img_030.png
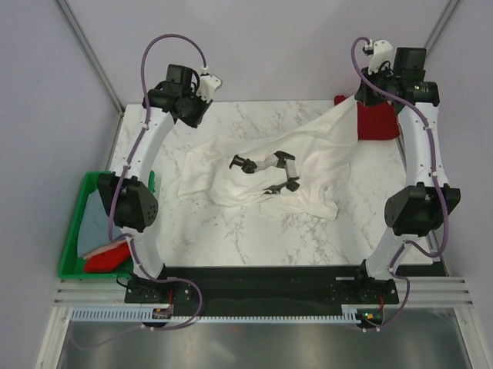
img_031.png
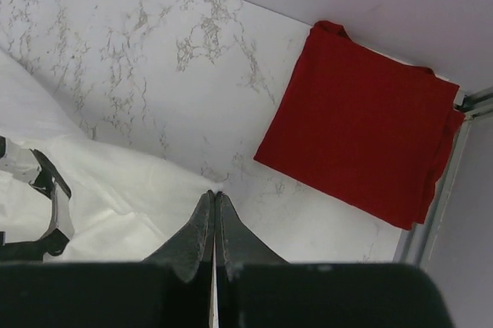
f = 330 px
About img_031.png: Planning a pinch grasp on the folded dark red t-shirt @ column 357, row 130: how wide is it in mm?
~226 millimeters.
